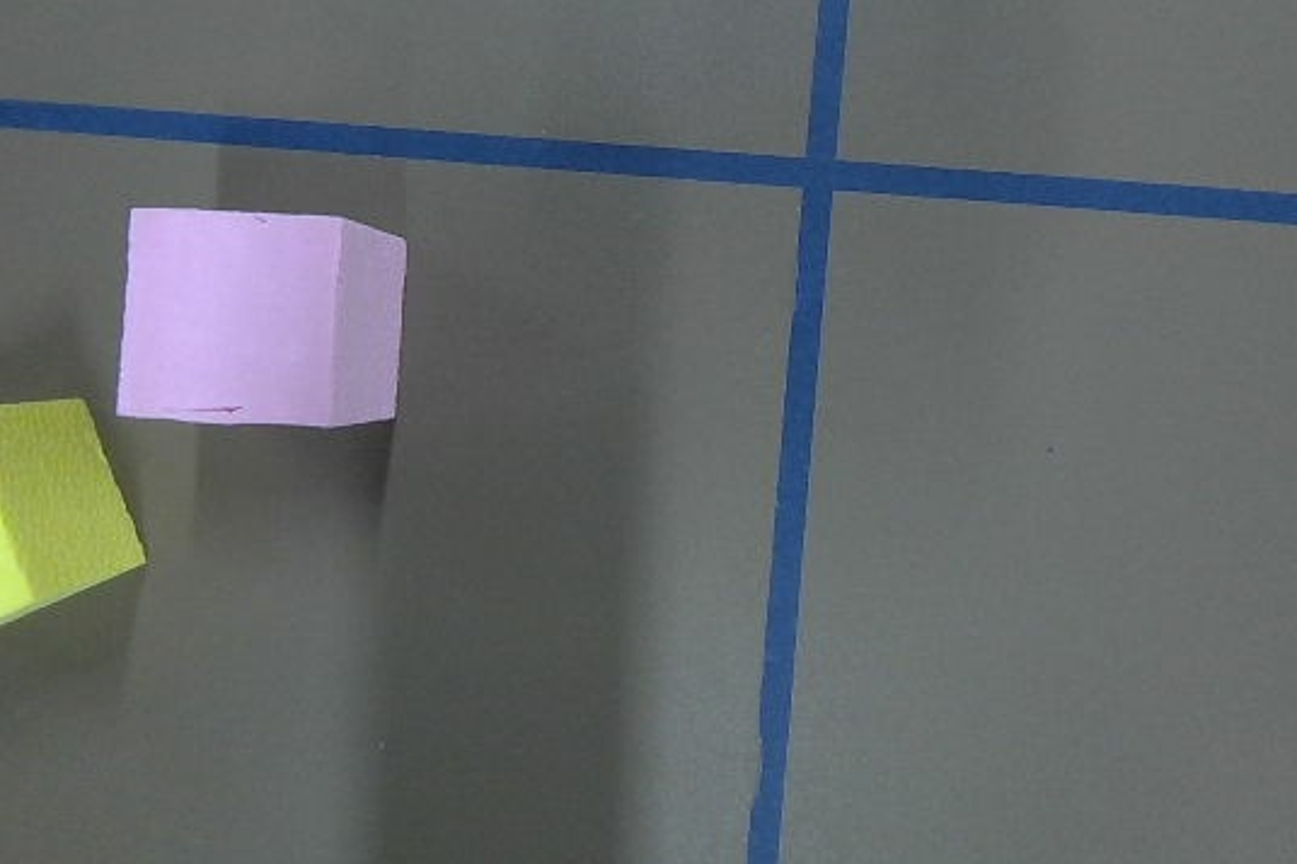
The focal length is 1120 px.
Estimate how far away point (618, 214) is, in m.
0.374
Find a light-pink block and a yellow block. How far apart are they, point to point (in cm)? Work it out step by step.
Light-pink block: at (257, 320), depth ≈ 31.6 cm
Yellow block: at (1, 519), depth ≈ 32.0 cm
Difference in the image plane ≈ 9.5 cm
Depth difference = 32.0 - 31.6 = 0.4 cm
Straight-line distance = √(difference in the image plane² + depth difference²) = √(9.5² + 0.4²) = 9.5 cm
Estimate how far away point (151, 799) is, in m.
0.373
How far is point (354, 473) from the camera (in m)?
0.375
